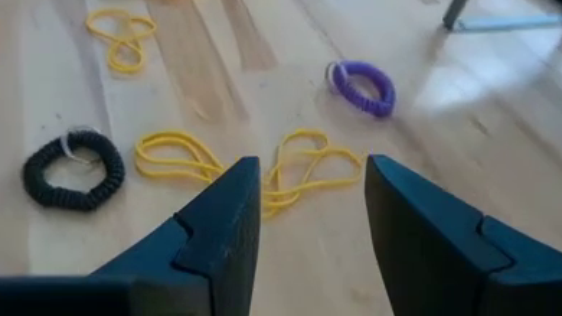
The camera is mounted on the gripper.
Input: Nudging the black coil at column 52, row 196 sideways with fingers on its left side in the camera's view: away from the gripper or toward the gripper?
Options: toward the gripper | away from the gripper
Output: toward the gripper
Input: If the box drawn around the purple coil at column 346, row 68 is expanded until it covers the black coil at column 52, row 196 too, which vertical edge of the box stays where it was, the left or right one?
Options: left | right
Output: right
